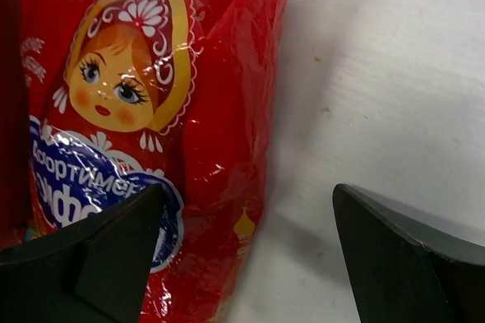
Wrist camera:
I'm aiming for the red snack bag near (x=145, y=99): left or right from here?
left

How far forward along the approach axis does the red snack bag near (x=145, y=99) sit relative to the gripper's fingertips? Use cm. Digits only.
1.2

